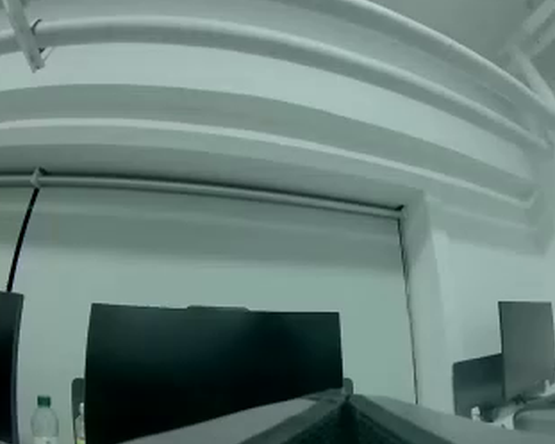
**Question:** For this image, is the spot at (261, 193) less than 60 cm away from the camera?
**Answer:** no

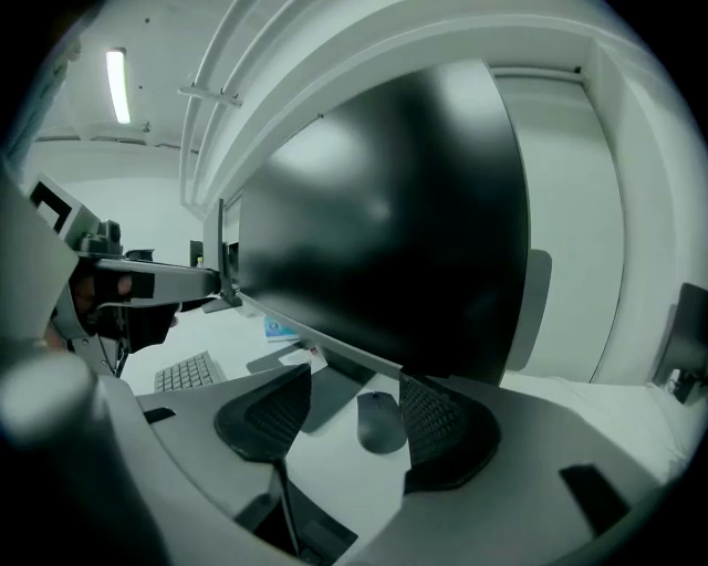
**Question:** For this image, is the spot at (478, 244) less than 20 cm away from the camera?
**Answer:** yes

